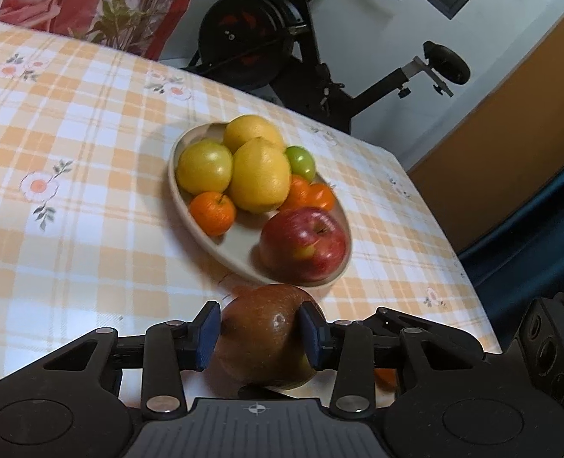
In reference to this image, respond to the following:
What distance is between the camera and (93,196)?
8.27 inches

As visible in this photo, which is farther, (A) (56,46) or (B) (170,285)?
(A) (56,46)

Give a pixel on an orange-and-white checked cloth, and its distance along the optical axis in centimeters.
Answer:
[28,136], 19.8 centimeters

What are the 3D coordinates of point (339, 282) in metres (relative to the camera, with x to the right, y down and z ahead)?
(0.058, 0.053, 0.318)

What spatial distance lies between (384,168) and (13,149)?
598mm

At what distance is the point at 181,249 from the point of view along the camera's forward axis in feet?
0.764

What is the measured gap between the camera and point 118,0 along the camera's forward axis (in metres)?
0.539

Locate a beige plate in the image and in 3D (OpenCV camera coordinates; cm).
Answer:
(174, 183), at (-8.0, -3.4, 23.0)

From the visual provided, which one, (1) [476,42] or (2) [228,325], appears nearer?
(2) [228,325]

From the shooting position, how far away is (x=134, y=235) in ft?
0.704

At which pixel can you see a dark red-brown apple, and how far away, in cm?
(260, 342), 13.7 cm

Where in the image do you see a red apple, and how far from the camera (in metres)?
[303,243], 0.229 metres

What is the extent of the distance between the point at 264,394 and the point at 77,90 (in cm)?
32.5

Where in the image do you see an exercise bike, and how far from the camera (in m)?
(286, 37), 1.136 m

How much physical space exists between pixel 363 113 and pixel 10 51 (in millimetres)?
1450

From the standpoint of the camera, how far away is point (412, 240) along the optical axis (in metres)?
0.482

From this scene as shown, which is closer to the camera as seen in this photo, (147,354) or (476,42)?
(147,354)

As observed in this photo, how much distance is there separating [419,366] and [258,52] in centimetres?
140.0

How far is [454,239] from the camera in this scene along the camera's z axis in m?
0.940

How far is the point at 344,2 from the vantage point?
121.8 cm

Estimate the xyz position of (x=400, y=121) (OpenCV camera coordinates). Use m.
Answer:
(0.563, -0.502, 1.384)

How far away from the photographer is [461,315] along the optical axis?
44.6cm
